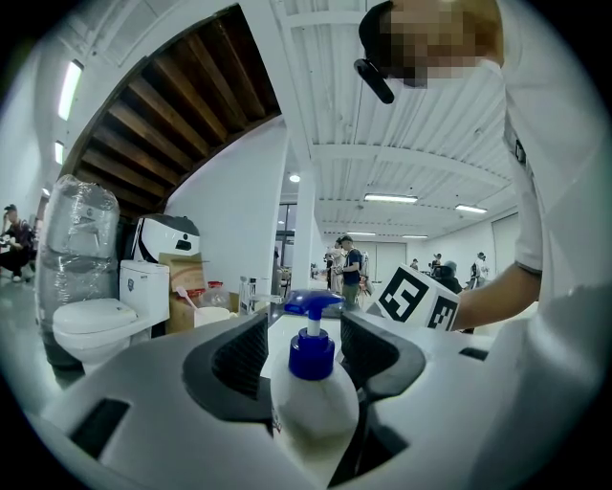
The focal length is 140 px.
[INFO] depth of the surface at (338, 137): 1.79 m
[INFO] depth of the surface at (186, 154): 1.24 m
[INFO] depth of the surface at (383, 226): 4.49 m
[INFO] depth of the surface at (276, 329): 0.48 m
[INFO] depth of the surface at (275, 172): 1.35 m
